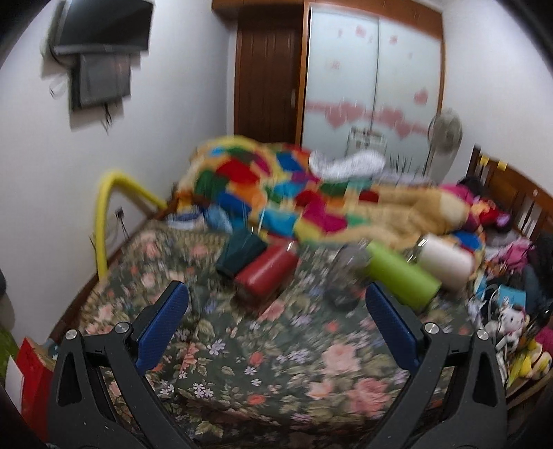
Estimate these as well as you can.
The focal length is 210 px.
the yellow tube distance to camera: 89.2 cm
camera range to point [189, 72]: 149.3 cm
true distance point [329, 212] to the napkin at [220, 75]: can't see any napkin
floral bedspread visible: true
